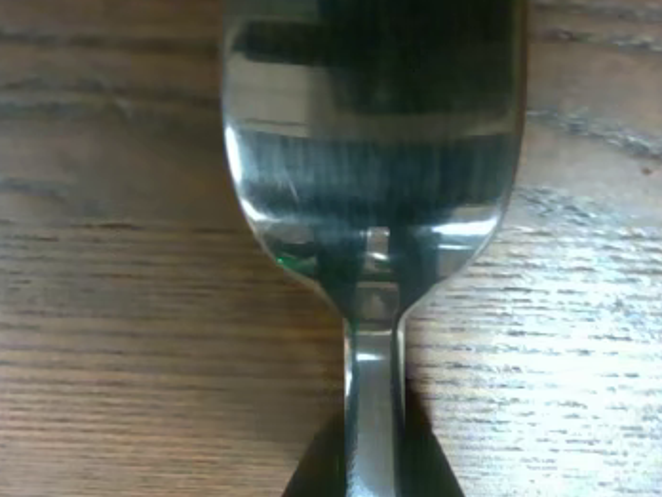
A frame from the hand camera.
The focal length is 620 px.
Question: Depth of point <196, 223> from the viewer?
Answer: 80 mm

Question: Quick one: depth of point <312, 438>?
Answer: 96 mm

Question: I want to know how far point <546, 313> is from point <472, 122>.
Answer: 31 mm

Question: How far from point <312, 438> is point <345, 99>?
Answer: 54 mm

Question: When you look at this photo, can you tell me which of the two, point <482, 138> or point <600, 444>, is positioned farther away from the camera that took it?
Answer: point <600, 444>

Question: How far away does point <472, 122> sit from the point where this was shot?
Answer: 66 mm

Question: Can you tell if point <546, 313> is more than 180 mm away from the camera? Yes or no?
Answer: no

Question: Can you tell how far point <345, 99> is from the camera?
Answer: 67 mm

